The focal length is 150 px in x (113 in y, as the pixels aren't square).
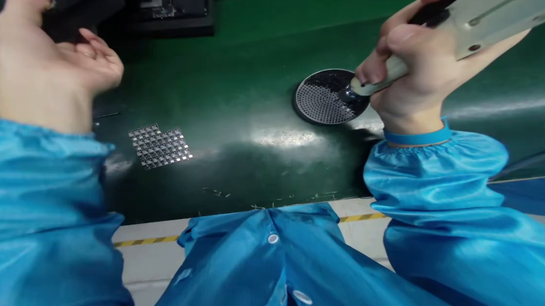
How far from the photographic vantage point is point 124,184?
9.32 inches

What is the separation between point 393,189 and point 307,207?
25.1 centimetres

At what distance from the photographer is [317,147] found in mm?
284

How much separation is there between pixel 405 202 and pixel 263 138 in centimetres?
22.0

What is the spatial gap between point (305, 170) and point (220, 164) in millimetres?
152

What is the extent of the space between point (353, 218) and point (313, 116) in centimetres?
119.6

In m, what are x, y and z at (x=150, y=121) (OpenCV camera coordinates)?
(-0.224, -0.077, 0.241)

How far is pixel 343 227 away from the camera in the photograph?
1.150 meters

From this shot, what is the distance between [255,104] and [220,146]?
0.117 meters

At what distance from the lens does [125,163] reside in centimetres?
23.6

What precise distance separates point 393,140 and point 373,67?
12.1 cm

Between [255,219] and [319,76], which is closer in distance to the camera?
[319,76]

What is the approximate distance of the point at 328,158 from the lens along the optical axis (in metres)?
0.287

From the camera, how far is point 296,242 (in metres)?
0.263

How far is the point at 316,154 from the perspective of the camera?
0.933ft

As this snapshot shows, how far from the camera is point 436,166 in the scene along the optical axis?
21.0 cm

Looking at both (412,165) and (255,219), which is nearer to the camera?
(412,165)

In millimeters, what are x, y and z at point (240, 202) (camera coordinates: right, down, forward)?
(-60, 118, 269)

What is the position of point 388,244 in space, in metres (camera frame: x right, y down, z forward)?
(0.181, 0.195, 0.290)

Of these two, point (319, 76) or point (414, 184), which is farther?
point (319, 76)

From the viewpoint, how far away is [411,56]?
5.02 inches
